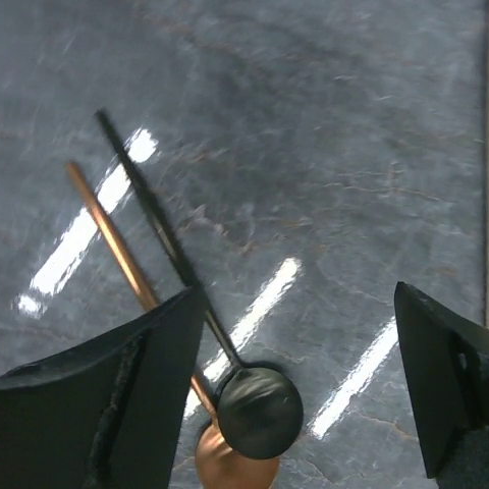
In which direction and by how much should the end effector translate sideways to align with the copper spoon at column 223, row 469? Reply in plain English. It's 1.8 inches to the left.
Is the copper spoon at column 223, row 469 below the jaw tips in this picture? Yes.
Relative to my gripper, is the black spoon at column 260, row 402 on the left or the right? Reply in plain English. The answer is left.
